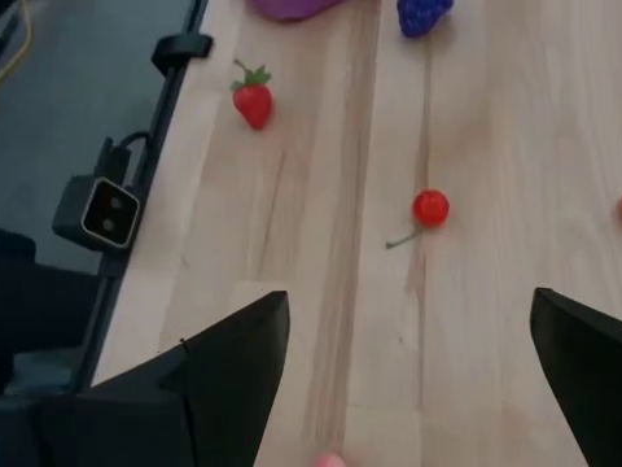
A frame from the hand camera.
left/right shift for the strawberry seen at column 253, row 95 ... 4.1 in left
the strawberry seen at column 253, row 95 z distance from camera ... 13.4 in
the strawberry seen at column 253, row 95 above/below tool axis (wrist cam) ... 1.7 in up
